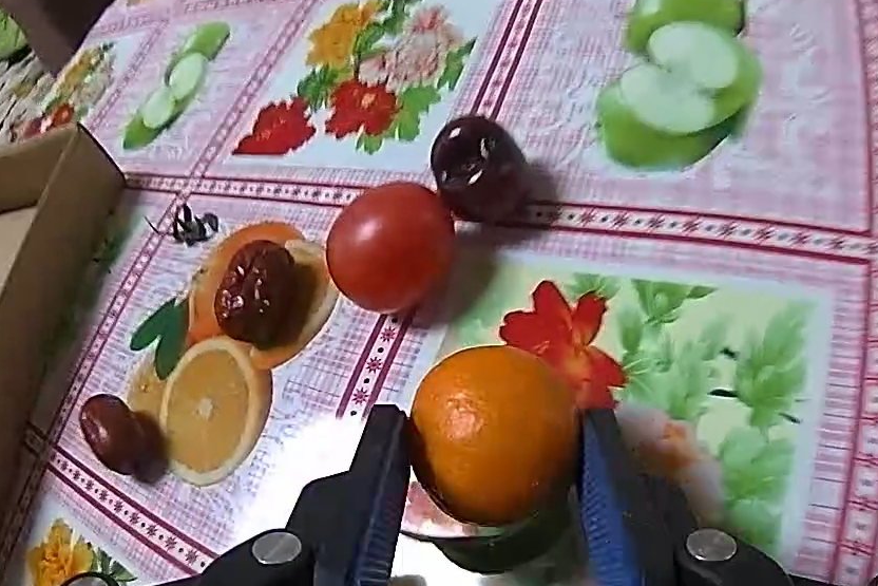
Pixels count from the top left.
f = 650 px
<question>Tap the yellow fruit at <215, 404> on its side farthest from the orange at <491, 414>. Does it scoot left or right as the camera sees it?
[A] left [B] right</question>
<answer>[B]</answer>
<question>If the camera were pointing due south, would the yellow fruit at <215, 404> be east or west of the orange at <491, 414>?
[A] west [B] east</question>
<answer>[B]</answer>
<question>If the two objects were slid sideways until they lined up along the camera's line of sight, which would block the other from view, the yellow fruit at <215, 404> or the orange at <491, 414>?
[A] the yellow fruit [B] the orange</question>
<answer>[B]</answer>
<question>Suppose one were moved onto the camera's line of sight to the other, both keeping their distances. Which of the yellow fruit at <215, 404> or the orange at <491, 414> would be blocked?
[A] the yellow fruit [B] the orange</question>
<answer>[A]</answer>
